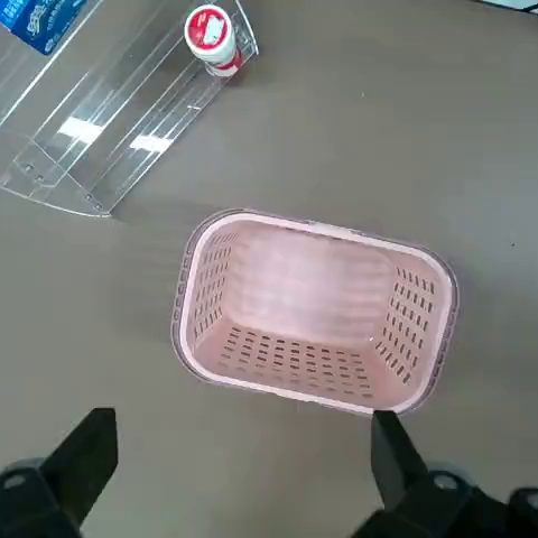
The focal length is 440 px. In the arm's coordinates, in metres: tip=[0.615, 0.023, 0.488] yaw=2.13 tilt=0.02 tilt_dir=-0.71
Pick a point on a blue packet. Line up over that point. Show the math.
Blue packet: pixel (39, 22)
Going straight down, the gripper lands at: (277, 265)
Offset right in the picture ≈ -0.203 m
Offset up in the picture ≈ 0.243 m
Picture right, in the arm's axes = (cos(yaw), sin(yaw)) = (cos(2.13), sin(2.13)) = (-0.531, 0.848)
Picture up, in the arm's axes = (-sin(yaw), cos(yaw)) = (-0.848, -0.531)
Move = offset right · picture right + offset up · picture up = -0.203 · (-0.531, 0.848) + 0.243 · (-0.848, -0.531) = (-0.098, -0.301) m
Goal = tip + move = (0.615, 0.023) + (-0.098, -0.301) = (0.517, -0.278) m
Distance to move = √((-0.098)² + (-0.301)²) = 0.317 m
Lined up already (within 0.02 m)? 0.317 ≥ 0.02, so no
